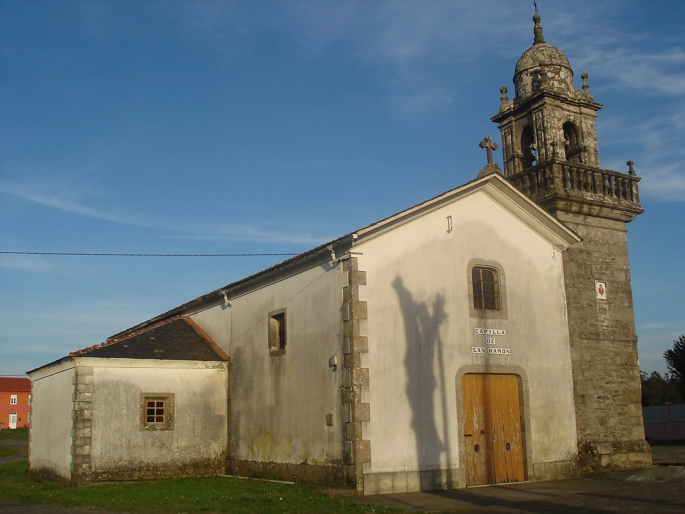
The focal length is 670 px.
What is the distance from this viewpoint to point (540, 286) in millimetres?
16625

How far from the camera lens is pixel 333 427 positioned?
13.8m

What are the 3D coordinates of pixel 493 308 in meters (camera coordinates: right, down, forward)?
(3.55, 1.20, 15.77)

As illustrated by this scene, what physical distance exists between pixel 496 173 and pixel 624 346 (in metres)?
6.05

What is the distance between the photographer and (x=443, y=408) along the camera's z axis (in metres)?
14.3

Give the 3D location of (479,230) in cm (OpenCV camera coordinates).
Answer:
(327, -63, 1596)

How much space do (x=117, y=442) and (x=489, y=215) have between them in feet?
34.8

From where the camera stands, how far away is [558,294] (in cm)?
1694

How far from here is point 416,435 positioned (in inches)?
545

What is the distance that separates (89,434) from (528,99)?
1469 centimetres

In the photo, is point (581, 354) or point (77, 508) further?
point (581, 354)

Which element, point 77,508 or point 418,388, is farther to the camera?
point 418,388

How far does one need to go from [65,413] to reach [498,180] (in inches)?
475

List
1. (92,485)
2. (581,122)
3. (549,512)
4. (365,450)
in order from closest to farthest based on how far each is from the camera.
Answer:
(549,512)
(365,450)
(92,485)
(581,122)

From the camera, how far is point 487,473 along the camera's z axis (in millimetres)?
14750

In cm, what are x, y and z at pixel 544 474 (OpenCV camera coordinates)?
(467, 502, 1548)

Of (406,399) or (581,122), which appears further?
(581,122)

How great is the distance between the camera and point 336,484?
43.8 feet

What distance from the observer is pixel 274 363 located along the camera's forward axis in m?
16.4

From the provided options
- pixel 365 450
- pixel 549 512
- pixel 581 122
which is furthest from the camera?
pixel 581 122

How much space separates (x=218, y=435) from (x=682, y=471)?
1130cm

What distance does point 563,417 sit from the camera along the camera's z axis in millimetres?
16156

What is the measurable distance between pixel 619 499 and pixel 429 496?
11.3 feet
